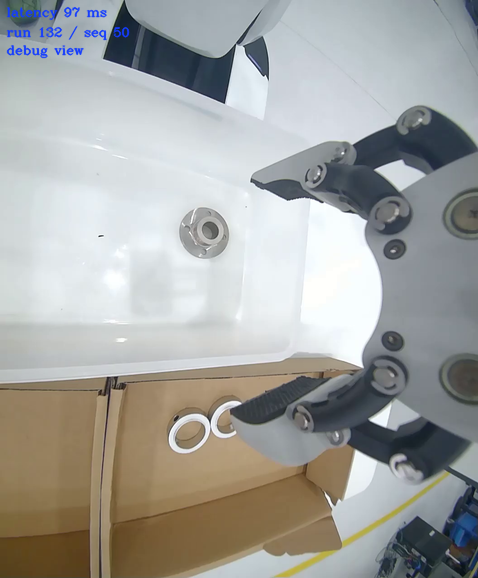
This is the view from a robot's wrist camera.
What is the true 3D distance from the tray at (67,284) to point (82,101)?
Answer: 166 millimeters
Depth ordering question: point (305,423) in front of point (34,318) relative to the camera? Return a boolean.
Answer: True
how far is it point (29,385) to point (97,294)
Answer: 103 millimeters
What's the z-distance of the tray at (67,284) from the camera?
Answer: 196 millimeters
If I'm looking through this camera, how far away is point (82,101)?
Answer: 175 millimeters
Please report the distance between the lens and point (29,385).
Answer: 186 millimeters
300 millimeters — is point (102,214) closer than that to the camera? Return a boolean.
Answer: True
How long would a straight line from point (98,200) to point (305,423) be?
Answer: 246 millimeters
